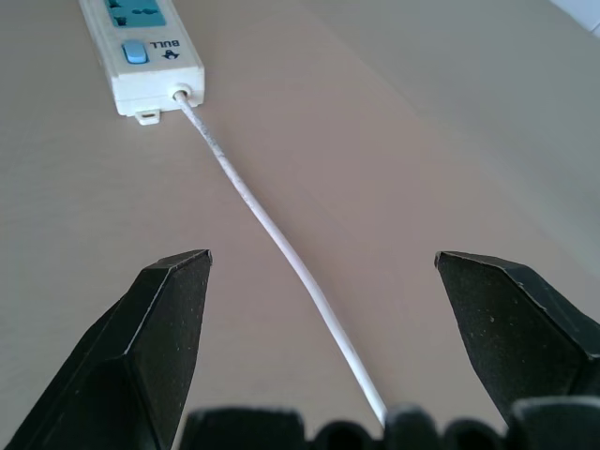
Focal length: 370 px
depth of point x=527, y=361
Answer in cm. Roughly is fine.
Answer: 7 centimetres
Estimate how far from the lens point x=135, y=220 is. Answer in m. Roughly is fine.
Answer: 0.23 metres
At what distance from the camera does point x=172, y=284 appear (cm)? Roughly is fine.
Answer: 8 centimetres
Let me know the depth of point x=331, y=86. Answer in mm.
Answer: 353 millimetres
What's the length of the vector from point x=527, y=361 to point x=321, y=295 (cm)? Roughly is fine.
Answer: 17 centimetres
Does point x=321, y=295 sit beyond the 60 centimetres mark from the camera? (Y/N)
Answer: N
